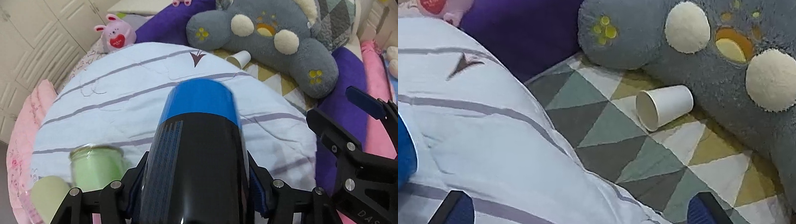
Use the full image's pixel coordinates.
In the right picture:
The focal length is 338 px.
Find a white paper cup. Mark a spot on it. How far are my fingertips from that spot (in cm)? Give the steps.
Where the fingertips would meet: at (581, 202), depth ~ 12.9 cm
White paper cup: at (664, 105), depth ~ 55.7 cm
Ahead = object depth - fingertip depth = 55.7 - 12.9 = 42.8 cm
Right of the fingertips ~ 14.5 cm
Down from the fingertips ~ -4.6 cm
Straight-line distance = sqrt(ahead**2 + right**2 + down**2) = sqrt(42.8**2 + 14.5**2 + (-4.6)**2) = 45.4 cm
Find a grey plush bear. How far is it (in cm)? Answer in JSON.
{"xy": [749, 64], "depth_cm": 46.1}
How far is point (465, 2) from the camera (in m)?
0.58
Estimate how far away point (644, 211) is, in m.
0.23
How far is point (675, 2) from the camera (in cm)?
57.2
